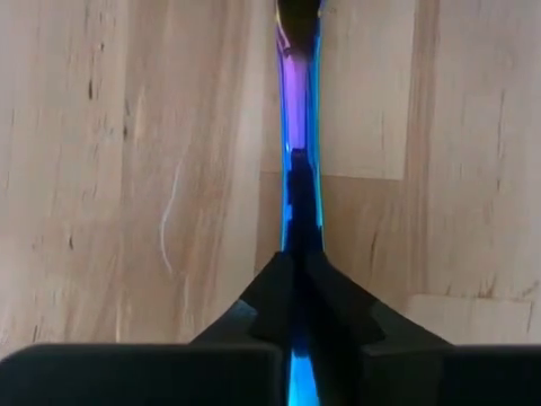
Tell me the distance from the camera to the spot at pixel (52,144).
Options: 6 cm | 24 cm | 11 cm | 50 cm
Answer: 11 cm
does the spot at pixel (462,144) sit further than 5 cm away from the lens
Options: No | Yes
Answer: Yes
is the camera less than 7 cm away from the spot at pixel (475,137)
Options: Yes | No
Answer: No
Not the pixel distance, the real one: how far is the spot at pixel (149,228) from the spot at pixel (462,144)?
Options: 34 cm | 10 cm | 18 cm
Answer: 10 cm
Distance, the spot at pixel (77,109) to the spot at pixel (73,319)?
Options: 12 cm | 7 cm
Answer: 7 cm
